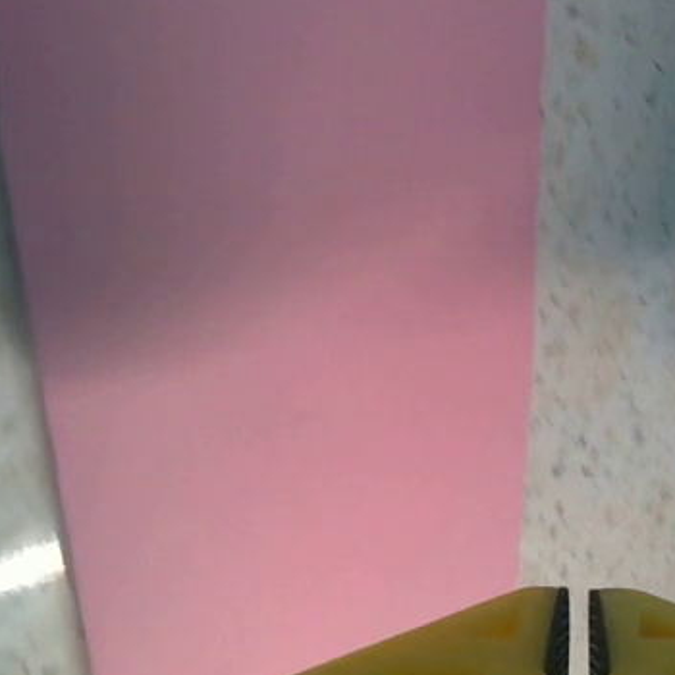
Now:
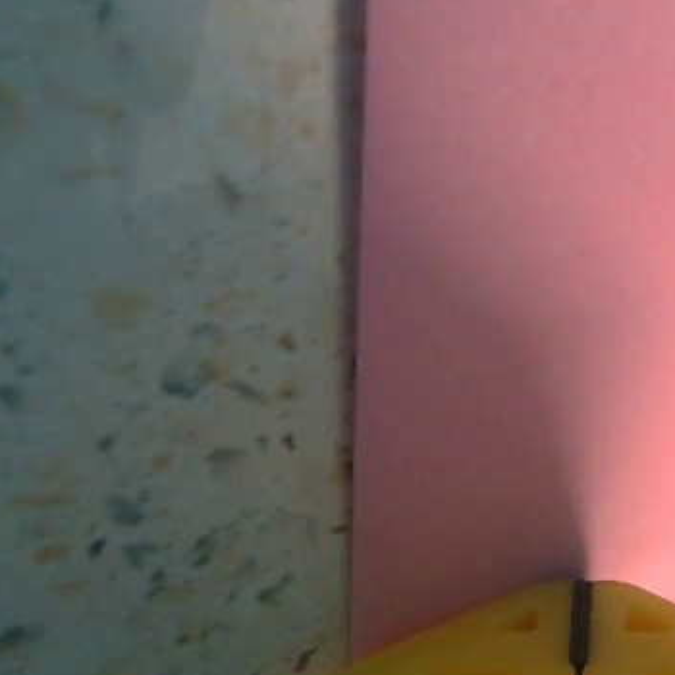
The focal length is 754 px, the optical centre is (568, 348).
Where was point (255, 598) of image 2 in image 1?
out of view
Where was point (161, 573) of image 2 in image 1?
out of view
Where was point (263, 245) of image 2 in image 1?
out of view
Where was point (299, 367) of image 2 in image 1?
out of view
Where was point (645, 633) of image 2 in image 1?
on the gripper
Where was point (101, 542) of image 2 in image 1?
out of view
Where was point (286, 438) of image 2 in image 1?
out of view
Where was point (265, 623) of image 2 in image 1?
out of view
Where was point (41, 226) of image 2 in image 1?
out of view
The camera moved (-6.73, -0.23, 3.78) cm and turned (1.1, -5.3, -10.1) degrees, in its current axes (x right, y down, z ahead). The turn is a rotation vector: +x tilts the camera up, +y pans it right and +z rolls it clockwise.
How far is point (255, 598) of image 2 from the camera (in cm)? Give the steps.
In image 1: out of view, so can't triangulate
Estimated depth ≈ 6.7 cm
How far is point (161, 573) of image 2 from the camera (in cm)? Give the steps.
In image 1: out of view, so can't triangulate
Estimated depth ≈ 6.1 cm
